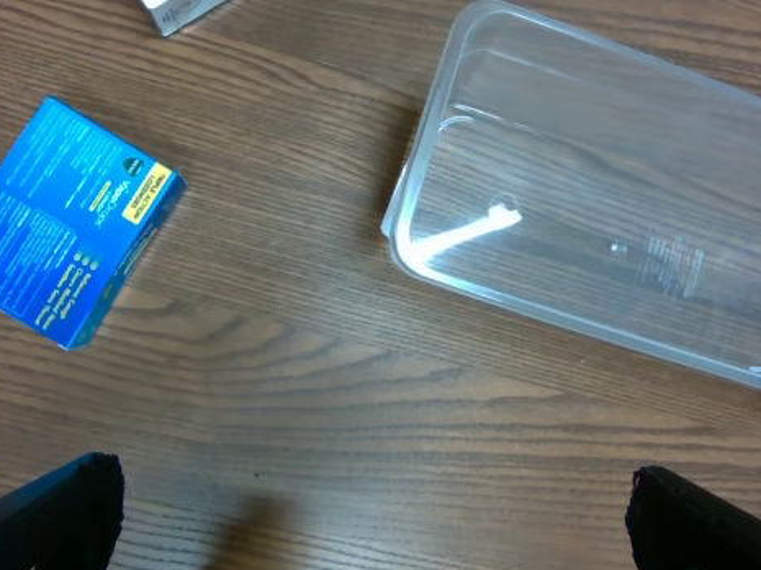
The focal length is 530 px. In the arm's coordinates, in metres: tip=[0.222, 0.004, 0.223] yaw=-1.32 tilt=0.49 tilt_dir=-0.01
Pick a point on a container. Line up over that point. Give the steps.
Container: pixel (627, 202)
Where the gripper would land: (319, 357)
Offset right in the picture ≈ 0.203 m
Offset up in the picture ≈ 0.103 m
Picture right, in the arm's axes = (cos(yaw), sin(yaw)) = (cos(-1.32), sin(-1.32)) = (0.248, -0.969)
Picture up, in the arm's axes = (-sin(yaw), cos(yaw)) = (0.969, 0.248)
Move = offset right × picture right + offset up × picture up = 0.203 × (0.248, -0.969) + 0.103 × (0.969, 0.248) = (0.150, -0.171) m
Goal = tip + move = (0.222, 0.004) + (0.150, -0.171) = (0.372, -0.167) m
Length of the move = √(0.150² + (-0.171)²) = 0.227 m
Lined up before moving (within 0.02 m)? 0.227 ≥ 0.02, so no
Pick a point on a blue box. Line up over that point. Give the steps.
Blue box: pixel (67, 213)
Where the gripper would land: (319, 357)
Offset right in the picture ≈ -0.135 m
Offset up in the picture ≈ 0.079 m
Picture right, in the arm's axes = (cos(yaw), sin(yaw)) = (cos(-1.32), sin(-1.32)) = (0.248, -0.969)
Picture up, in the arm's axes = (-sin(yaw), cos(yaw)) = (0.969, 0.248)
Move = offset right × picture right + offset up × picture up = -0.135 × (0.248, -0.969) + 0.079 × (0.969, 0.248) = (0.043, 0.150) m
Goal = tip + move = (0.222, 0.004) + (0.043, 0.150) = (0.265, 0.154) m
Length of the move = √(0.043² + 0.150²) = 0.156 m
Lined up before moving (within 0.02 m)? 0.156 ≥ 0.02, so no
